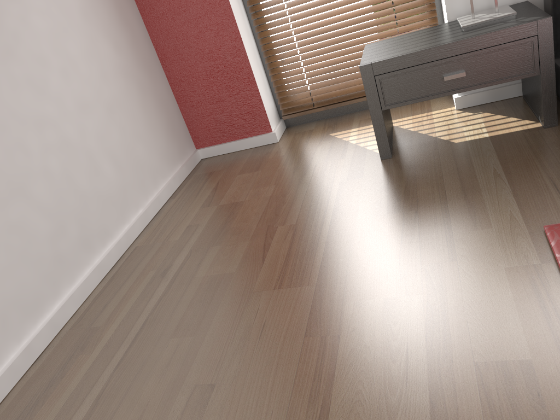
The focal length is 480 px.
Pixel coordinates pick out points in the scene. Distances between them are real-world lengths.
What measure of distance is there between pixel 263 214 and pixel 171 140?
0.94 m

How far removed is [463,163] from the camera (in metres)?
1.88

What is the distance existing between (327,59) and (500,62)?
1.04m

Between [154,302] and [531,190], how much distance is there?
4.33 feet

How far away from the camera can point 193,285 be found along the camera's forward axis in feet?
5.60

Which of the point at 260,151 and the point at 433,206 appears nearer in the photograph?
the point at 433,206

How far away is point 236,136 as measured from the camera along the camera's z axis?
2.84 metres

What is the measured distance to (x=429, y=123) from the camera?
2336 mm

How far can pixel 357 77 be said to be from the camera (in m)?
2.69

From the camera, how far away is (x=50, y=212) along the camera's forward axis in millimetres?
1785

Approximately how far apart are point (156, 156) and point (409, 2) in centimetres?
152

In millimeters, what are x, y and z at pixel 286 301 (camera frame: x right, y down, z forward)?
(19, 277, 1467)

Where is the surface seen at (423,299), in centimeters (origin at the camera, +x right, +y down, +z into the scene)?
(38, 24, 129)

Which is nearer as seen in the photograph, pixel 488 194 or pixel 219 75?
pixel 488 194

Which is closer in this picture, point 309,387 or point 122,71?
point 309,387

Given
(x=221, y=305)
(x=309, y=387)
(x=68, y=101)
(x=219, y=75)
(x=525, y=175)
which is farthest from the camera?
(x=219, y=75)

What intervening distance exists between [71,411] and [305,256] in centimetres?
83

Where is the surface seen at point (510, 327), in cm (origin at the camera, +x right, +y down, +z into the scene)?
(53, 27, 112)

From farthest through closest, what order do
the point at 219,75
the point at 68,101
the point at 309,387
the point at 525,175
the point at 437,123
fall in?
the point at 219,75 > the point at 437,123 > the point at 68,101 > the point at 525,175 > the point at 309,387

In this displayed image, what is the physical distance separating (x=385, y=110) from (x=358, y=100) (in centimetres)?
59

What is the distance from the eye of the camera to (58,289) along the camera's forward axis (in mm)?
1766

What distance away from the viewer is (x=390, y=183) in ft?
6.31

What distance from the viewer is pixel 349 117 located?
2.77 m
